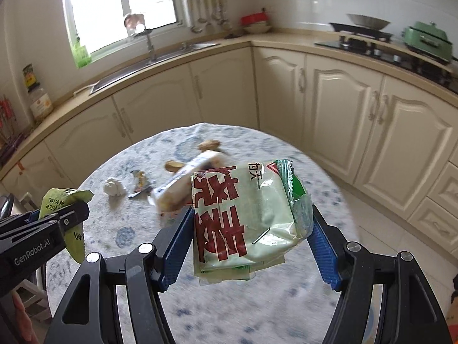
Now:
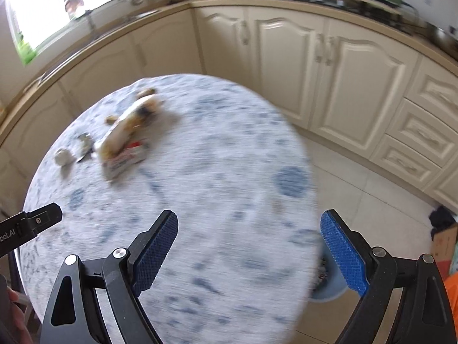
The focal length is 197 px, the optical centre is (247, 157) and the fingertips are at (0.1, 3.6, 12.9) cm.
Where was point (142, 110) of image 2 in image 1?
[207, 166]
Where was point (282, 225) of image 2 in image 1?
[328, 304]
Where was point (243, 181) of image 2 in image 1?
[301, 260]
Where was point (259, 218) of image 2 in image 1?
[310, 296]
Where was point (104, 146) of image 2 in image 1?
[164, 197]
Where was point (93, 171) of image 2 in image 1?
[146, 214]
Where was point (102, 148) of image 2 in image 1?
[161, 199]
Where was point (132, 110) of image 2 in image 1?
[197, 164]
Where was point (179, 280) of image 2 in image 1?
[226, 338]
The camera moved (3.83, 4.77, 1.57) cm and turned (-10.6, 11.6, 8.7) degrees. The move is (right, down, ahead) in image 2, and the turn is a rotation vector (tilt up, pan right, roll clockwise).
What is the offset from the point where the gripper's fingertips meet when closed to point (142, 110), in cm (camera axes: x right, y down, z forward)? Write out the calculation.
In image 1: (207, 166)
Lens distortion: too large to triangulate
Estimated depth ≈ 26.7 cm
Right of the camera ≈ -16.3 cm
Down from the camera ≈ -7.4 cm
From the fingertips = (right, down, depth) - fingertips = (-16.3, -7.4, 26.7) - (0.1, 3.6, 12.9) = (-16.4, -11.0, 13.8) cm
Between the fingers? no
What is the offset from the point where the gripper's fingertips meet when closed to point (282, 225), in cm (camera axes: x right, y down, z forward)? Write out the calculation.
In image 1: (328, 304)
Lens distortion: too large to triangulate
Estimated depth ≈ 18.0 cm
Right of the camera ≈ 3.4 cm
Down from the camera ≈ 6.5 cm
From the fingertips = (right, down, depth) - fingertips = (3.4, 6.5, 18.0) - (0.1, 3.6, 12.9) = (3.3, 2.9, 5.1) cm
Between the fingers? no
